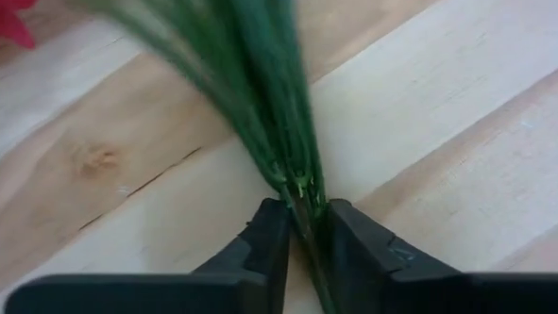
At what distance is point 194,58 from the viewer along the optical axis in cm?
10.3

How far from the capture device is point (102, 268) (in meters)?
0.106

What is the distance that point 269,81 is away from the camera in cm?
10.0

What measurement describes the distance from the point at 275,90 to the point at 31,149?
87 mm

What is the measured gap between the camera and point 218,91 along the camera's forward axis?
102mm

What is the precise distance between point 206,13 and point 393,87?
0.067 m

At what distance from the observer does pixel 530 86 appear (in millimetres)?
102

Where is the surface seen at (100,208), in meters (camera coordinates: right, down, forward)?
(-0.062, 0.018, 0.106)

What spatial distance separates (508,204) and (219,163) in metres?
0.099

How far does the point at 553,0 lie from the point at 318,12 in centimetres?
7.8

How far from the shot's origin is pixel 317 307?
0.103 meters

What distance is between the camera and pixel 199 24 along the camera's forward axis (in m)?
0.102

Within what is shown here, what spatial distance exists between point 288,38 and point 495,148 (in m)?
0.079

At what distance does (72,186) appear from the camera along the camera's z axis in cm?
10.6

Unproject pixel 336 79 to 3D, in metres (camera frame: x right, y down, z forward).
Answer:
(0.019, -0.026, 0.103)

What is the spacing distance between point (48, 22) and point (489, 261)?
172 mm

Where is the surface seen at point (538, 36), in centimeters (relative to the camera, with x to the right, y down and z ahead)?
(8.7, -4.1, 10.1)

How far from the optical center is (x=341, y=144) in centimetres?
10.3
